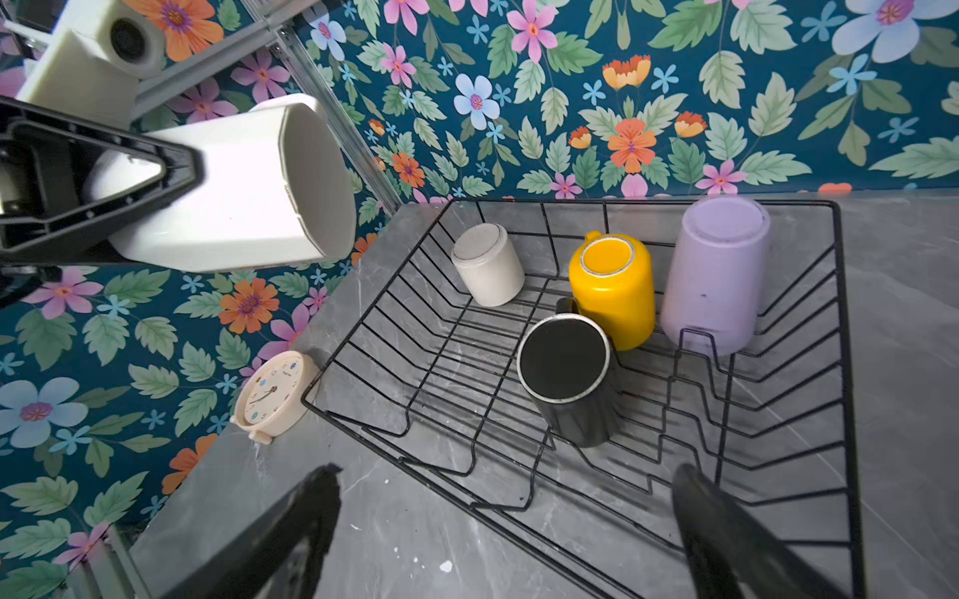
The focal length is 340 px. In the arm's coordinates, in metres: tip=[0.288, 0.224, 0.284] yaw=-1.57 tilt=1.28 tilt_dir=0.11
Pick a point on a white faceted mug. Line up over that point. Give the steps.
White faceted mug: pixel (243, 191)
Going straight down, the gripper lands at: (622, 592)
Gap right in the picture ≈ -0.108 m
Gap up in the picture ≈ 0.117 m
Picture right, in the arm's axes = (cos(yaw), sin(yaw)) = (cos(-1.57), sin(-1.57)) = (0.001, -1.000)
Picture up, in the arm's axes = (-sin(yaw), cos(yaw)) = (1.000, 0.001)
Move = gap right × picture right + gap up × picture up = -0.108 × (0.001, -1.000) + 0.117 × (1.000, 0.001) = (0.117, 0.108) m
Goal = tip + move = (0.288, 0.224) + (0.117, 0.108) = (0.405, 0.332) m
Length of the move = √(0.117² + 0.108²) = 0.159 m
Already lined up (within 0.02 m)? 0.159 ≥ 0.02, so no
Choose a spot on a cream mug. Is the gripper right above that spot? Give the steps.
Cream mug: pixel (487, 265)
Going straight down, the gripper lands at: (622, 592)
Gap right in the picture ≈ -0.077 m
Gap up in the picture ≈ 0.295 m
Picture right, in the arm's axes = (cos(yaw), sin(yaw)) = (cos(-1.57), sin(-1.57)) = (0.001, -1.000)
Picture up, in the arm's axes = (-sin(yaw), cos(yaw)) = (1.000, 0.001)
Move = gap right × picture right + gap up × picture up = -0.077 × (0.001, -1.000) + 0.295 × (1.000, 0.001) = (0.295, 0.077) m
Goal = tip + move = (0.288, 0.224) + (0.295, 0.077) = (0.583, 0.301) m
Length of the move = √(0.295² + 0.077²) = 0.305 m
Lined up (within 0.02 m)? 0.305 ≥ 0.02, so no
